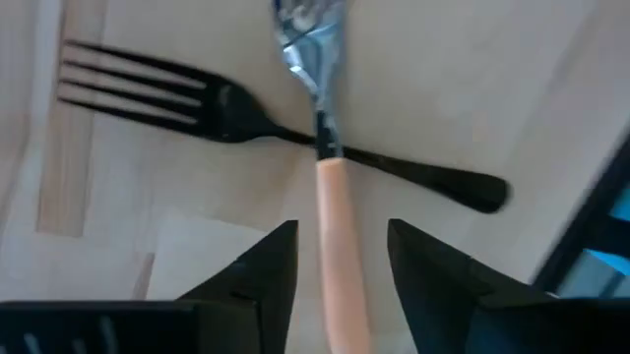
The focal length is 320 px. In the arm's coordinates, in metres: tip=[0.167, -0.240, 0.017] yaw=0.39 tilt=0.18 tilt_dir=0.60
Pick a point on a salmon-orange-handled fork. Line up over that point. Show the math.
Salmon-orange-handled fork: pixel (338, 245)
Going straight down, the gripper lands at: (333, 211)
Error right in the picture ≈ 0.002 m
Error up in the picture ≈ -0.015 m
Picture right, in the arm's axes = (cos(yaw), sin(yaw)) = (cos(0.39), sin(0.39)) = (0.925, 0.380)
Picture up, in the arm's axes = (-sin(yaw), cos(yaw)) = (-0.380, 0.925)
Move = error right × picture right + error up × picture up = 0.002 × (0.925, 0.380) + (-0.015) × (-0.380, 0.925) = (0.008, -0.013) m
Goal = tip + move = (0.167, -0.240) + (0.008, -0.013) = (0.175, -0.253) m
Length of the move = √(0.008² + (-0.013)²) = 0.015 m
Lined up before the move (within 0.02 m)? 0.015 < 0.02, so yes
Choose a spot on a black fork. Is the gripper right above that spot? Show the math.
Black fork: pixel (226, 103)
Going straight down, the gripper lands at: (333, 211)
Error right in the picture ≈ -0.039 m
Error up in the picture ≈ 0.042 m
Picture right, in the arm's axes = (cos(yaw), sin(yaw)) = (cos(0.39), sin(0.39)) = (0.925, 0.380)
Picture up, in the arm's axes = (-sin(yaw), cos(yaw)) = (-0.380, 0.925)
Move = error right × picture right + error up × picture up = -0.039 × (0.925, 0.380) + 0.042 × (-0.380, 0.925) = (-0.052, 0.024) m
Goal = tip + move = (0.167, -0.240) + (-0.052, 0.024) = (0.115, -0.216) m
Length of the move = √((-0.052)² + 0.024²) = 0.057 m
Lined up (within 0.02 m)? 0.057 ≥ 0.02, so no
